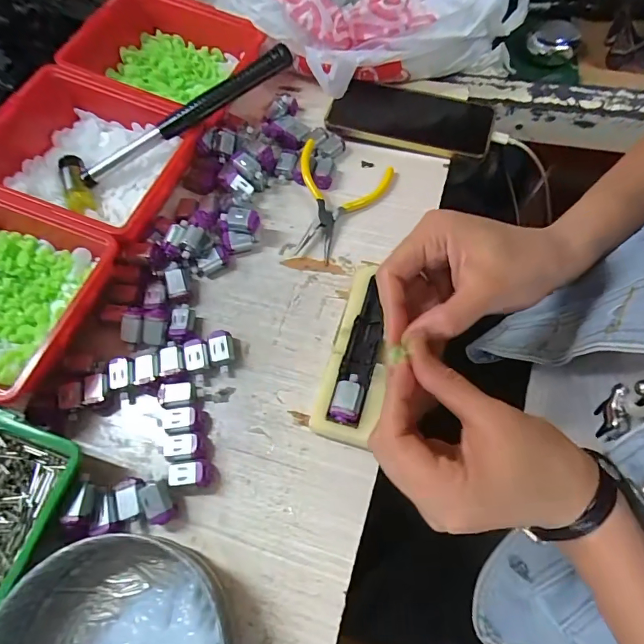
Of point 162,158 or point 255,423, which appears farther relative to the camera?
point 162,158

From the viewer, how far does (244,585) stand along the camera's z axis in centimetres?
28.1

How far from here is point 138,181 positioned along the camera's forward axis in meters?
0.412

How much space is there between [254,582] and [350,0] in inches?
23.13

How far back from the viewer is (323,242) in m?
0.395

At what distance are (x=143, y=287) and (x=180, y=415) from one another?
12.2 cm

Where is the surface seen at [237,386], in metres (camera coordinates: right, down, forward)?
(-0.066, 0.050, 0.343)

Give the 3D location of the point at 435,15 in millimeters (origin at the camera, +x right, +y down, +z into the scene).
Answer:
(109, -294, 419)

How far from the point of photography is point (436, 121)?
529 mm

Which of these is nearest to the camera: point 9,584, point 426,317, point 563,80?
point 426,317

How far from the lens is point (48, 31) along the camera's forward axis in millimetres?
505

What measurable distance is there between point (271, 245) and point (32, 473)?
25.4cm

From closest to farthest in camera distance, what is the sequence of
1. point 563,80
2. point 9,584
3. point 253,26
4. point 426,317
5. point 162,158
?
point 426,317 < point 9,584 < point 162,158 < point 253,26 < point 563,80

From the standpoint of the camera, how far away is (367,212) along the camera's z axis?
0.406 metres

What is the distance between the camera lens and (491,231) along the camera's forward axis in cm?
25.1

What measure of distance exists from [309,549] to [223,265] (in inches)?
9.33

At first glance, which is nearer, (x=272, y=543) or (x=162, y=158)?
(x=272, y=543)

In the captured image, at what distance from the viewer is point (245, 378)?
34.5 centimetres

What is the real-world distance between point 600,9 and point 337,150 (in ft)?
1.324

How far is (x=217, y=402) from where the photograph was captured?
338mm

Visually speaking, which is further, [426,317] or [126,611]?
[126,611]

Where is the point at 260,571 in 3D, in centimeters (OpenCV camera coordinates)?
(-4.0, 16.2, 28.4)

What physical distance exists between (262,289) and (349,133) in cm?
19.4
